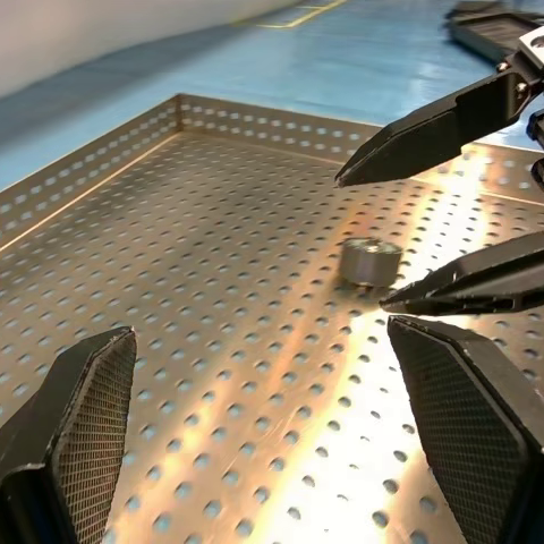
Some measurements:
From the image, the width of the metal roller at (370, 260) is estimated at 0.033m.
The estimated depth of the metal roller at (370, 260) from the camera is 0.262m.
